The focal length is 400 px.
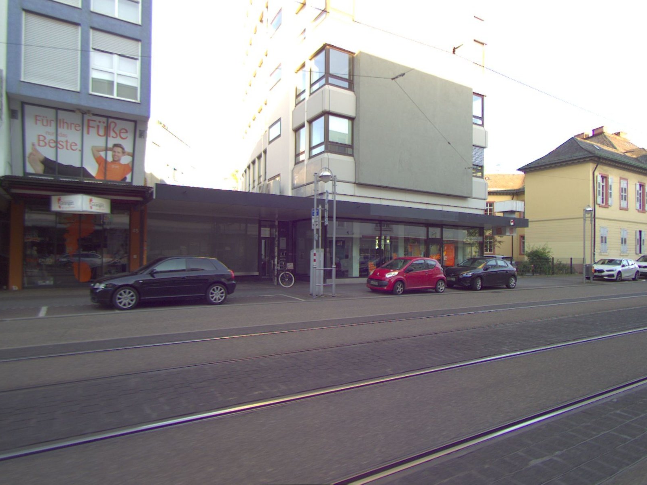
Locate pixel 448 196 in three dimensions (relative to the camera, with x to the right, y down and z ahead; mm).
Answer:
(7391, -2624, 23976)

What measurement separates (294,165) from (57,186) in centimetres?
1161

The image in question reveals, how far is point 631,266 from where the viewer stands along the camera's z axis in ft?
90.0

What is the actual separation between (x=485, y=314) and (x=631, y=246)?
3625cm

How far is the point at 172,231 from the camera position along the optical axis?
1773 cm

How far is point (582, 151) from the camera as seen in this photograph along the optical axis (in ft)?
105

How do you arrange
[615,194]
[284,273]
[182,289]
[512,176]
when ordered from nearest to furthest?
[182,289] < [284,273] < [615,194] < [512,176]

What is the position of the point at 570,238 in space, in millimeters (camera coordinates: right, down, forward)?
(20192, -310, 33427)

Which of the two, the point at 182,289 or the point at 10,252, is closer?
the point at 182,289

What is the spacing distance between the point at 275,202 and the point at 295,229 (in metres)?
6.83

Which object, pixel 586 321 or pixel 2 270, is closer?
pixel 586 321

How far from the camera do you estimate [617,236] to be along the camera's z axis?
3524 centimetres

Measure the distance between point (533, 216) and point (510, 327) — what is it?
32362 millimetres

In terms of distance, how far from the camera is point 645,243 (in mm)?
38270

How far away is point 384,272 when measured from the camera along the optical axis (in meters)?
15.9

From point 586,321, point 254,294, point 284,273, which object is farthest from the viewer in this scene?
point 284,273

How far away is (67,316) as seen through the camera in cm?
899

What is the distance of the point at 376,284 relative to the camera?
15.9 m

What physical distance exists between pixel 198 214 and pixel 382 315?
12.2 metres

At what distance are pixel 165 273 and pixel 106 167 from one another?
6.86 m

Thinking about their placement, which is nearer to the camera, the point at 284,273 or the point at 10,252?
the point at 10,252

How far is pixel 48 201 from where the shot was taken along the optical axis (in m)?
14.8

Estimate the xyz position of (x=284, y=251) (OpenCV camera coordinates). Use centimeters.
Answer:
(-217, 50, 2204)
